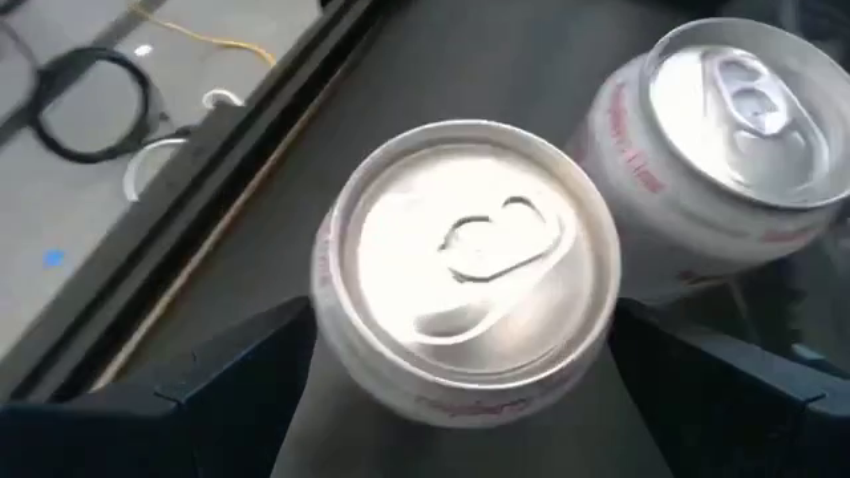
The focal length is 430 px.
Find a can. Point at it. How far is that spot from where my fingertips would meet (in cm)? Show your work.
Where the fingertips would meet: pixel (468, 320), depth ≈ 11.0 cm
Can: pixel (465, 278), depth ≈ 8.9 cm
Forward = object depth − fingertip depth = 8.9 − 11.0 = -2.1 cm
Right of the fingertips ≈ -0.3 cm
Down from the fingertips ≈ -1.2 cm
Straight-line distance = √(forward² + right² + down²) = √((-2.1)² + (-0.3)² + (-1.2)²) = 2.4 cm
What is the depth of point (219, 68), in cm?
126.7
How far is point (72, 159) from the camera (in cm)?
111.9
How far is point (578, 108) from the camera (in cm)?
23.7
